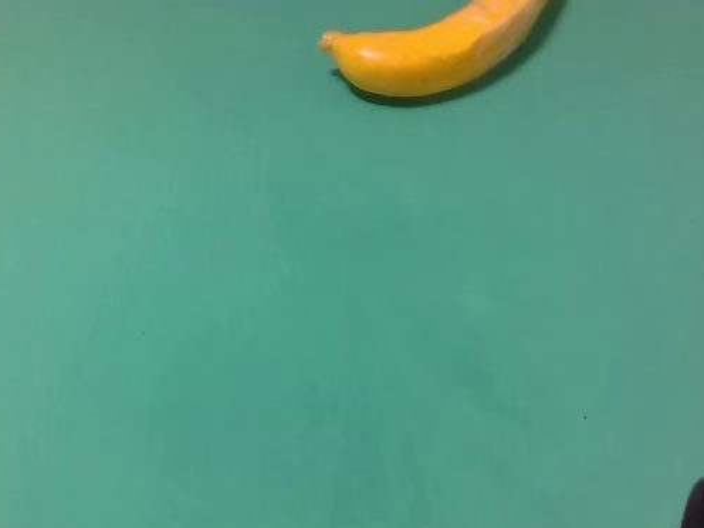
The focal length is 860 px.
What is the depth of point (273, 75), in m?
0.519
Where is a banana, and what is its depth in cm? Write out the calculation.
Position in the image: (430, 60)
Endpoints: (341, 71), (529, 30)
Span in the image = sqrt((529 - 341)^2 + (71 - 30)^2) = 192 px
Actual span: about 11.4 cm
Distance from the camera = focal length * actual span / span in the image = 860 * 11.4 / 192 = 51.1 cm
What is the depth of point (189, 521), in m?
0.373
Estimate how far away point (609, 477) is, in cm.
37.8
